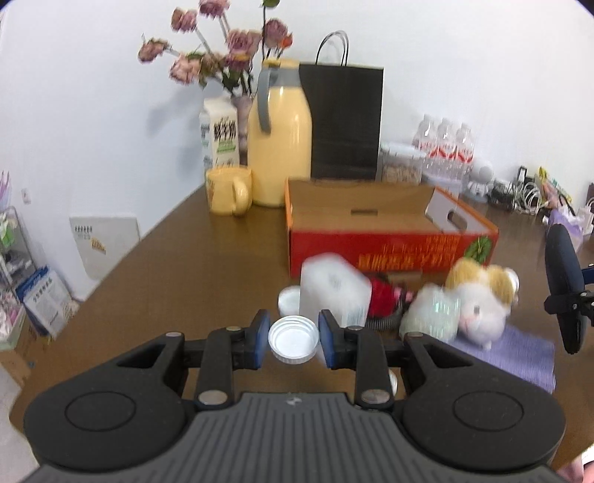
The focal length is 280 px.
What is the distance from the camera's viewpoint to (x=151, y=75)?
0.671 metres

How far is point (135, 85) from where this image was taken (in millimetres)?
686

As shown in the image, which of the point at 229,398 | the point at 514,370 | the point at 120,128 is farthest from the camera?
the point at 120,128

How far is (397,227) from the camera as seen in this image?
0.511m

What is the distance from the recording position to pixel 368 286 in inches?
8.73

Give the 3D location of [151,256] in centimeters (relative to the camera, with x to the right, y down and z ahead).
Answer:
(-23.0, 1.3, 40.2)

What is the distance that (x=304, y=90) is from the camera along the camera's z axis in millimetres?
601

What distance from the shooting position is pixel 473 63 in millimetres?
565

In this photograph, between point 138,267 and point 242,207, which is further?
point 242,207

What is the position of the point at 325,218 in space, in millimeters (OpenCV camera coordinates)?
(59, -57, 532)

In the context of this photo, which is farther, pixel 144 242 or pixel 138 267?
pixel 144 242

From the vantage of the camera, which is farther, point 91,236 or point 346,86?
point 91,236

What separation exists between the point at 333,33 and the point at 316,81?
0.606 feet

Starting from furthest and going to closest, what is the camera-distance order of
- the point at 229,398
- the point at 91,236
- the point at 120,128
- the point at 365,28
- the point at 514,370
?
the point at 91,236, the point at 120,128, the point at 365,28, the point at 514,370, the point at 229,398

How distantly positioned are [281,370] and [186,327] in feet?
0.385

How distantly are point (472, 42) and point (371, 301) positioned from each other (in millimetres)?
852

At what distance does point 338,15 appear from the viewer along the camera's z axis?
1.832 feet

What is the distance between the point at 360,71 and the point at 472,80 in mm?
391

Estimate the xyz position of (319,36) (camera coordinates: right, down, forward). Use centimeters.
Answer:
(6.8, -58.1, 59.8)

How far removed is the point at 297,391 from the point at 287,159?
444mm

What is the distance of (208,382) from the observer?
6.6cm

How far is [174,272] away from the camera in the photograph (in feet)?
1.209

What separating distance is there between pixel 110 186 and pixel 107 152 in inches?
5.22
